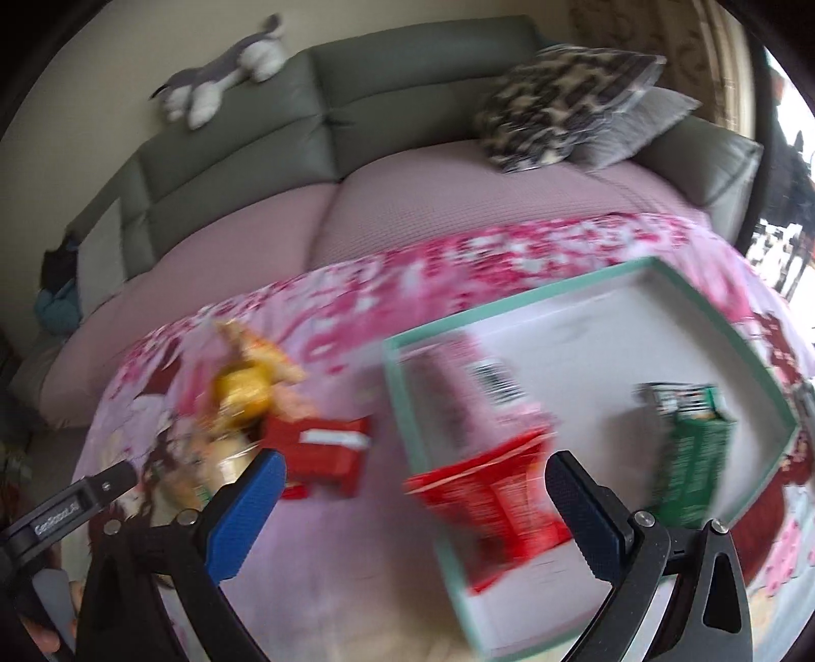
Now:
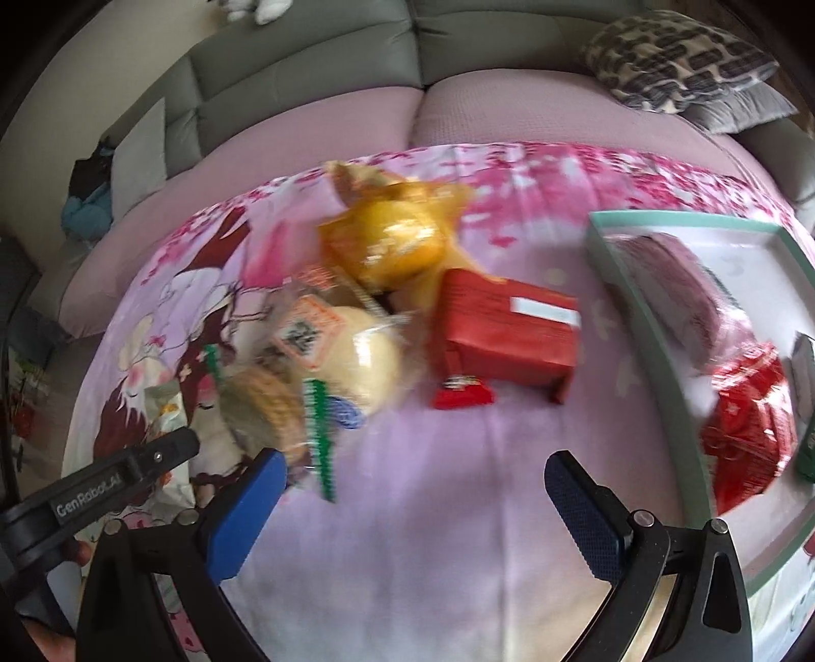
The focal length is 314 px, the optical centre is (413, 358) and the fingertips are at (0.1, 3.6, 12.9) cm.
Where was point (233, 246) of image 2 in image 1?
[171, 377]
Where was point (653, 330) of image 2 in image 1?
[409, 440]
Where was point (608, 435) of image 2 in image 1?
[389, 517]
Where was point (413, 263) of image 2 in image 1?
[249, 414]
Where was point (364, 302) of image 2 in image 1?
[234, 436]
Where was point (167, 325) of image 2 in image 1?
[133, 438]
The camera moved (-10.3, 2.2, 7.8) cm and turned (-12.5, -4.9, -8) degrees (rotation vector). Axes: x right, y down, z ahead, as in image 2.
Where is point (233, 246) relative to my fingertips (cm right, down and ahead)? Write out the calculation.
In image 1: (171, 377)
Lens distortion: too large to triangulate
Depth by eye ≈ 25.7 cm
Right of the camera ≈ -17.6 cm
Down from the camera ≈ -11.0 cm
From the fingertips = (right, down, depth) − fingertips = (-17.6, -11.0, 25.7) − (0.1, 3.6, 12.9) = (-17.7, -14.6, 12.8) cm
Between the fingers? no
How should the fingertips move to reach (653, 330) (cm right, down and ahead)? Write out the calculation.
In image 1: (409, 440)
Lens distortion: too large to triangulate
Depth by eye ≈ 11.5 cm
Right of the camera ≈ 11.3 cm
Down from the camera ≈ -1.3 cm
From the fingertips = (right, down, depth) − fingertips = (11.3, -1.3, 11.5) − (0.1, 3.6, 12.9) = (11.2, -4.9, -1.4) cm
Between the fingers? no
